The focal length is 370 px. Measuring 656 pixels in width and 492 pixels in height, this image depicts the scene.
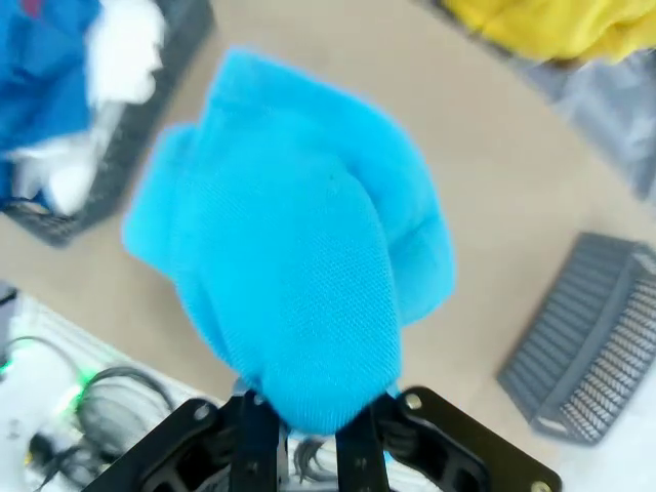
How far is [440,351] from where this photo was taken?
50.2 cm

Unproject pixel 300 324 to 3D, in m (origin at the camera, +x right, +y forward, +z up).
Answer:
(-0.007, 0.098, -0.019)

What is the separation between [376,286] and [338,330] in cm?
1.6

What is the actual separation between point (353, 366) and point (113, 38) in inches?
12.86

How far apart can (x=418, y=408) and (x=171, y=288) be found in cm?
41.4

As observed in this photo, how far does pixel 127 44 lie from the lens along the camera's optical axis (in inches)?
9.66

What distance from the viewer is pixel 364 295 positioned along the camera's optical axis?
100 mm

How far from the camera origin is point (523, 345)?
50.2 cm

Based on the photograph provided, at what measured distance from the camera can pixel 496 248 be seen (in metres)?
0.472

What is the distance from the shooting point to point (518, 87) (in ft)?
1.377

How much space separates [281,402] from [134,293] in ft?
1.381

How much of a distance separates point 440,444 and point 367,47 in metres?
0.426

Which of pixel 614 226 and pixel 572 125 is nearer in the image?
pixel 572 125

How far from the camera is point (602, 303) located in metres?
0.382

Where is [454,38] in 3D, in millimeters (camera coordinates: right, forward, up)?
(160, 397, 273)

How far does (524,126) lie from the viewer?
17.07 inches

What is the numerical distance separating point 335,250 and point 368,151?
0.038m

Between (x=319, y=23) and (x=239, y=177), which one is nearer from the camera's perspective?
(x=239, y=177)

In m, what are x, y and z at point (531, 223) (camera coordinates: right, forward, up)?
(0.285, 0.469, 0.042)

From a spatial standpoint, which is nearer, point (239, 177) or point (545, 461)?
point (239, 177)

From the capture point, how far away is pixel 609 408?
0.464 metres

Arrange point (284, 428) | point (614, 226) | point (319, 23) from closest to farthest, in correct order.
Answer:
point (284, 428), point (319, 23), point (614, 226)

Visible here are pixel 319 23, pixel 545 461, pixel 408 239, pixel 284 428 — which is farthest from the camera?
pixel 545 461
